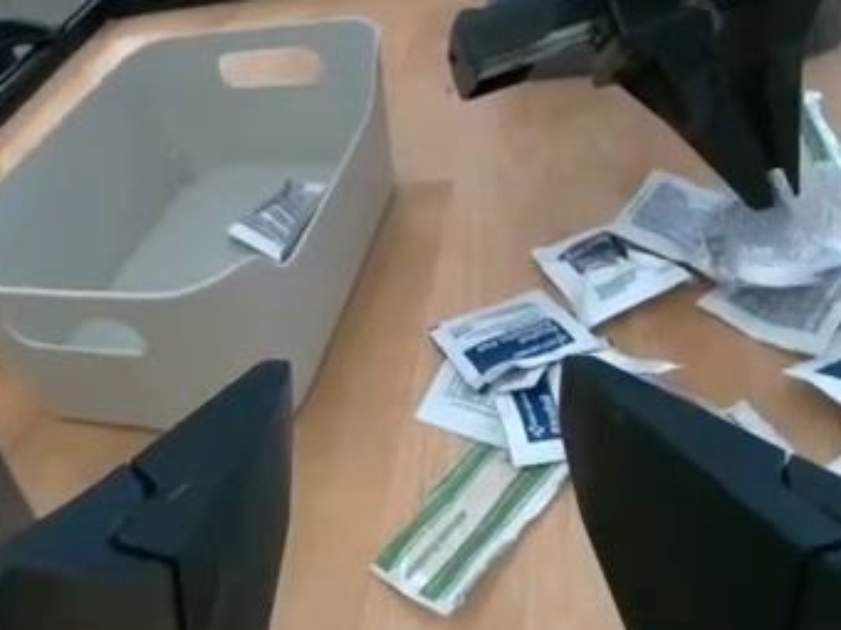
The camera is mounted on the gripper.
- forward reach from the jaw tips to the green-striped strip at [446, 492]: 121mm
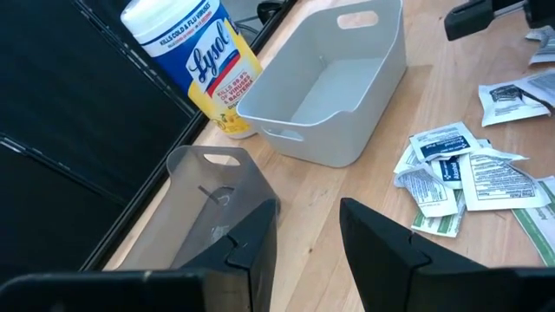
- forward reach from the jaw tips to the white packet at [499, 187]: 98mm
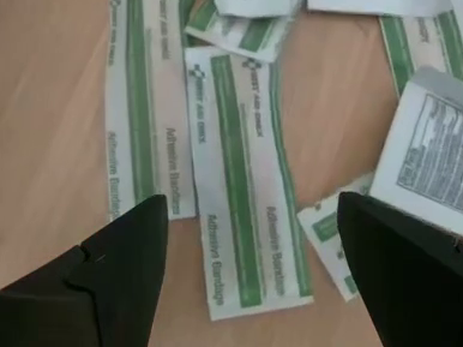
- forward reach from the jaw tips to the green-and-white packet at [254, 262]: 9mm
